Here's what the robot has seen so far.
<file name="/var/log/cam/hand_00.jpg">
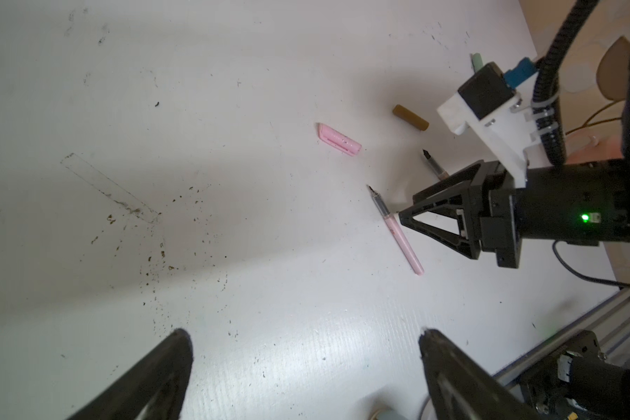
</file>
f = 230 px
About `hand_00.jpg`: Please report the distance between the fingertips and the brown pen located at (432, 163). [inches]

roughly 12.6 inches

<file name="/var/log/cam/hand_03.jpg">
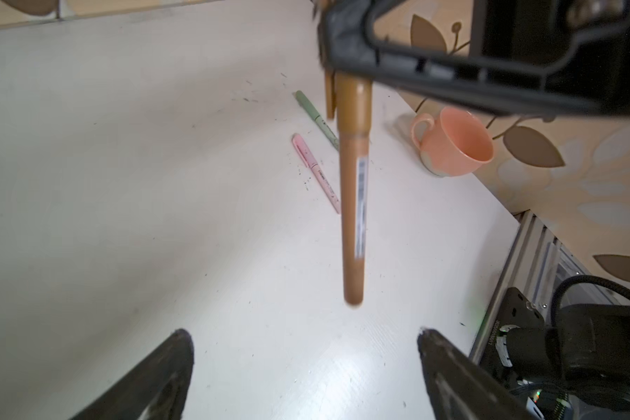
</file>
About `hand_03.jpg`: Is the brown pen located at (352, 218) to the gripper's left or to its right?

Right, judging by the image.

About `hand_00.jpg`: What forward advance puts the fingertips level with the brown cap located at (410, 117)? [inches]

Something like 11.4 inches.

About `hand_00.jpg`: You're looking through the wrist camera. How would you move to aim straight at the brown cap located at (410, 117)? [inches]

Shift 5.9 inches right and 1.9 inches up.

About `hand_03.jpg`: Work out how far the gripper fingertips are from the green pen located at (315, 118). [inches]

Distance is 14.3 inches.

